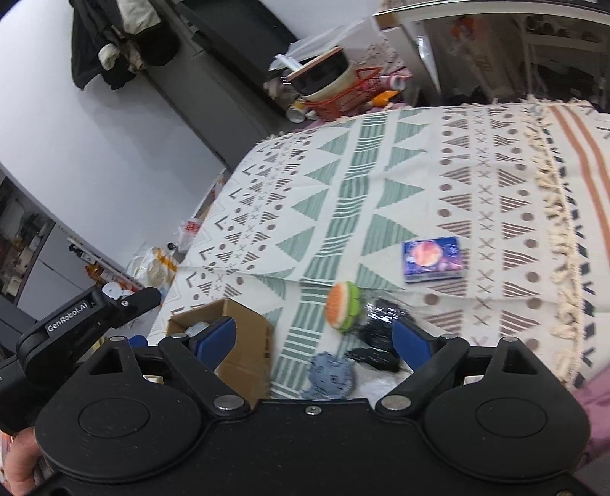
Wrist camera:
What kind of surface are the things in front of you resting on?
A patterned cloth with tassels
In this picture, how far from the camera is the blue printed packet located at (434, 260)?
The camera is 0.310m from the blue printed packet located at (434, 260).
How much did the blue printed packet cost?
I can't tell its price from this picture.
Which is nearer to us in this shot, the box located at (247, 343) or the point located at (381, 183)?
The box sits closer.
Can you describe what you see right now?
My black gripper with blue pads is over a white cloth with green and brown patterns, on which there are an open cardboard box, a burger-shaped item, a blue printed packet, a crumpled blue-grey item and something black in clear plastic.
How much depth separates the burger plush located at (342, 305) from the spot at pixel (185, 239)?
1.117m farther.
